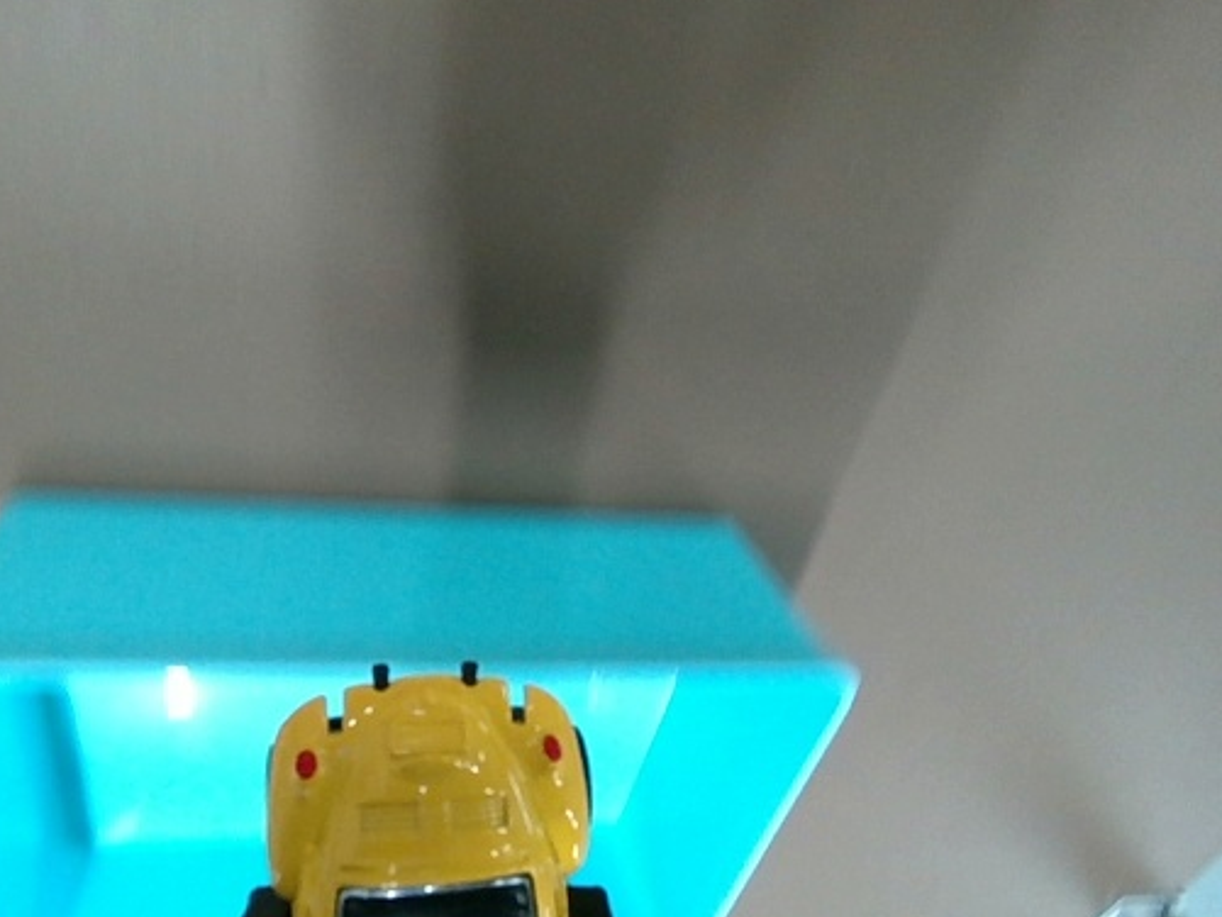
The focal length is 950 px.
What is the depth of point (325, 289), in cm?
32.2
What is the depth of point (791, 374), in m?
0.372
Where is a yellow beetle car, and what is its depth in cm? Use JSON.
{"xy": [428, 810], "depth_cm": 12.0}
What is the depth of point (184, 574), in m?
0.337
